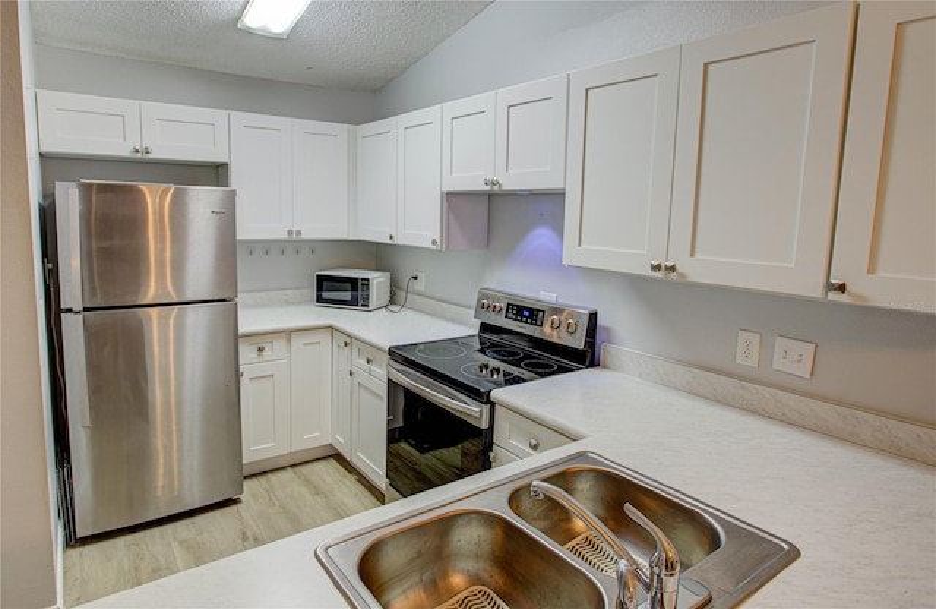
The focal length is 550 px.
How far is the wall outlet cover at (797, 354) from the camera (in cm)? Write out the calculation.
Opposite edges: (773, 353), (814, 362)
Actual size: about 13.6 cm
Size in pixels = sqrt((814 - 773)^2 + (362 - 353)^2) = 42 px
Depth = focal length * actual size / size in pixels = 550 * 13.6 / 42 = 178.1 cm
